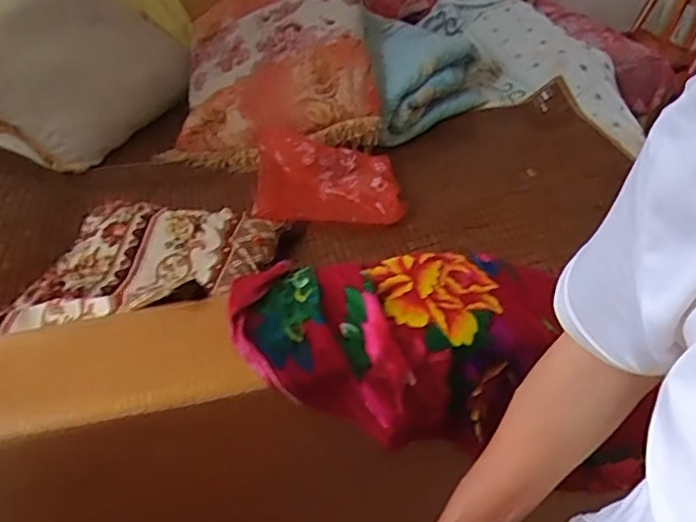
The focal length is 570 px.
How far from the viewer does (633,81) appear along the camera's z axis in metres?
1.669

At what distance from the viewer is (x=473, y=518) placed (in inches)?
17.84

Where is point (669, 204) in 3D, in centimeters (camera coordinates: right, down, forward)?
(13.6, -2.4, 24.1)

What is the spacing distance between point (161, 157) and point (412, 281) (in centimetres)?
102.7

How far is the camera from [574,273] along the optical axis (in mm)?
372

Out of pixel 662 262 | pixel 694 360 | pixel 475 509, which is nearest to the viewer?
pixel 694 360

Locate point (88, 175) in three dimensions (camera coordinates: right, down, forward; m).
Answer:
(-0.647, -0.214, 1.423)

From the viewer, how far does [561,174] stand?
4.520 ft

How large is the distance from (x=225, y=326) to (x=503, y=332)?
32.2cm

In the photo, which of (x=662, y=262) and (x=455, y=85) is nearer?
(x=662, y=262)

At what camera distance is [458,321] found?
25.41 inches

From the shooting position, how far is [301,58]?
57.99 inches

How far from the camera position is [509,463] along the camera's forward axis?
455 mm

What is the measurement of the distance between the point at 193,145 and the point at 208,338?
0.968 meters

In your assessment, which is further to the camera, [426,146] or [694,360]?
[426,146]

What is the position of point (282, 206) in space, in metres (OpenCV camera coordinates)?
(-0.143, -0.119, 1.251)

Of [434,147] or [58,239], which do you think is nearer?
[58,239]

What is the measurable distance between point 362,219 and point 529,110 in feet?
2.241

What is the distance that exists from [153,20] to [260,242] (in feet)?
2.656

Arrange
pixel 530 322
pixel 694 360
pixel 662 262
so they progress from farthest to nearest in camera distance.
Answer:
pixel 530 322, pixel 662 262, pixel 694 360

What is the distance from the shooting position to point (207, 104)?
1.530 metres

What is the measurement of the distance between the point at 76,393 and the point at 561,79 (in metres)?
1.521

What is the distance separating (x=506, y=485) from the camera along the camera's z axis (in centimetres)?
45.2
